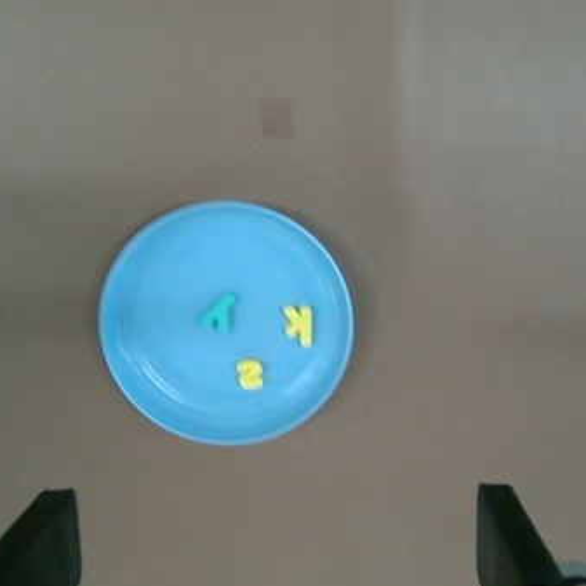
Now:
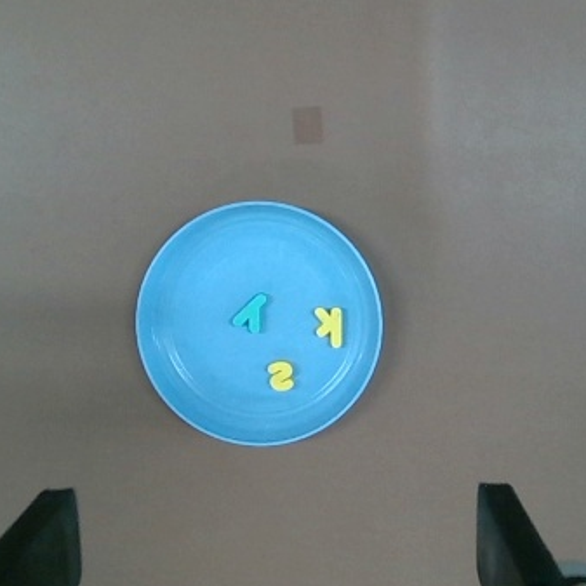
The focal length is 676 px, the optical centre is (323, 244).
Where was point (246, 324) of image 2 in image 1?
[214, 323]
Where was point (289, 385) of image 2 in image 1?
[259, 383]
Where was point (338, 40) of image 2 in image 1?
[308, 28]
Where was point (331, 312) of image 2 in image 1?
[300, 310]
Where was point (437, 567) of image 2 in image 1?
[401, 548]
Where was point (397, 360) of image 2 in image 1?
[366, 356]
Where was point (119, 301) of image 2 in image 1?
[80, 301]
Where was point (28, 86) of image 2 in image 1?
out of view
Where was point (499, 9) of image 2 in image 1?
out of view
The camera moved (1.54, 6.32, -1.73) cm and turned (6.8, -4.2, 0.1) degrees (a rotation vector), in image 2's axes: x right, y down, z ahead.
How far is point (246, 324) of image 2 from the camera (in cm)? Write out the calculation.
Same point in image 1: (214, 323)
Lens distortion: small
Without the rotation = (214, 323) rotated by (-6.8, 4.2, -0.1) degrees = (263, 405)
Parallax in y = 405 - 324 = 81 px
Pixels from centre = 405 - 244 = 161 px
Depth = (focal length * move down - pixels from centre * move ahead) / parallax = (676 * 6.32 - 161 * (-1.73)) / 81 = (4272.32 - (-278.53)) / 81 = 4550.85 / 81 = 56.2 cm
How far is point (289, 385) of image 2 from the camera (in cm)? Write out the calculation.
Same point in image 1: (259, 383)
Lens distortion: small
Without the rotation = (259, 383) rotated by (-6.8, 4.2, -0.1) degrees = (308, 468)
Parallax in y = 468 - 385 = 83 px
Pixels from centre = 468 - 244 = 224 px
Depth = (focal length * move down - pixels from centre * move ahead) / parallax = (676 * 6.32 - 224 * (-1.73)) / 83 = (4272.32 - (-387.52)) / 83 = 4659.84 / 83 = 56.1 cm
